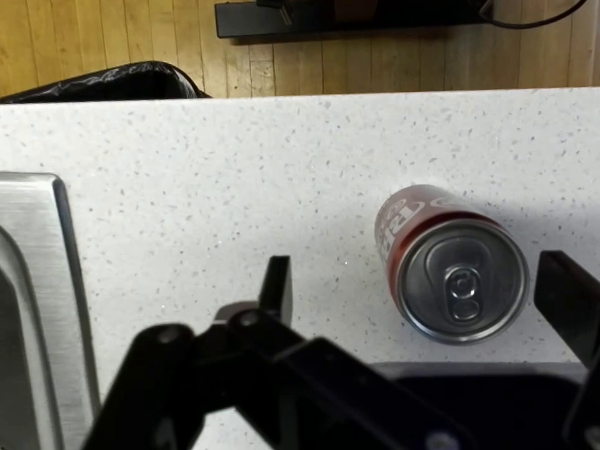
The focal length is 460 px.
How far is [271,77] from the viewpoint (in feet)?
3.87

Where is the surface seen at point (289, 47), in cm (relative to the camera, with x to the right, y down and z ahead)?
(-2.6, -44.2, 114.7)

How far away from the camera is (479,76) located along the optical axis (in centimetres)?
110.3

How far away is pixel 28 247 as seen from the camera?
0.31m

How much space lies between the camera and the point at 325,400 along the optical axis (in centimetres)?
8.3

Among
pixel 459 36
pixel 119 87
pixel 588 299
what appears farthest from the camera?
pixel 459 36

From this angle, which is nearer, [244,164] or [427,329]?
[427,329]

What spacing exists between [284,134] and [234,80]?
970 mm

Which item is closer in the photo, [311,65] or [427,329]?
[427,329]

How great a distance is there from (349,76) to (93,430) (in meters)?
1.15

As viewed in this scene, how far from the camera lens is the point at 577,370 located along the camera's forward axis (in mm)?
294

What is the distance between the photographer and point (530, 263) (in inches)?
11.54

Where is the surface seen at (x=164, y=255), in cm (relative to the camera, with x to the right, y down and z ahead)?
(-9.0, 2.0, 31.1)

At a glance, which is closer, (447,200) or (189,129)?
(447,200)

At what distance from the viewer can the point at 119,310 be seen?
0.32 meters

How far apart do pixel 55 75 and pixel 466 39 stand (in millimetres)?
1052

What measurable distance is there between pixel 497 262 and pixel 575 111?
5.82 inches

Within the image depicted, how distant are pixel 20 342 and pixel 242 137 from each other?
0.21 meters

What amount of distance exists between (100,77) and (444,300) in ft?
2.02

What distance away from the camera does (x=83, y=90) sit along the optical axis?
66.0 centimetres

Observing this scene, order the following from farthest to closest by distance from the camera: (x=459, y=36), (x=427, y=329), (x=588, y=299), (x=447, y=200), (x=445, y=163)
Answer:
1. (x=459, y=36)
2. (x=445, y=163)
3. (x=447, y=200)
4. (x=427, y=329)
5. (x=588, y=299)

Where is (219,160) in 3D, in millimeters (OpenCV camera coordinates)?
(-51, -41, 297)

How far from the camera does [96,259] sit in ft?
1.03
